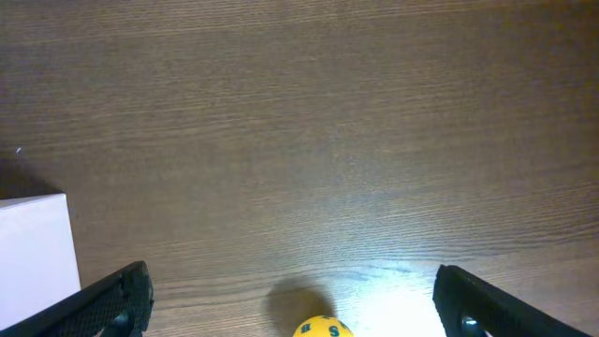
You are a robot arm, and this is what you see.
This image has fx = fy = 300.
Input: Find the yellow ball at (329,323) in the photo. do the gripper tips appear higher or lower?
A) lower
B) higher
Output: B
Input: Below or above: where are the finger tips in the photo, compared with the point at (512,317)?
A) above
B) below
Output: A
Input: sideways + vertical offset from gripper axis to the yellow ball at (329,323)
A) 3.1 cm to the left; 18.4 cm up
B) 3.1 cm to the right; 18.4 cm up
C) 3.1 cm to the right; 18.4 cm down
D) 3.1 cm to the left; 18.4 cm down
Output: C
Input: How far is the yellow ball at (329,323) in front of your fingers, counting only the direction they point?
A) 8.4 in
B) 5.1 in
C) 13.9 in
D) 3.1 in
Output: B
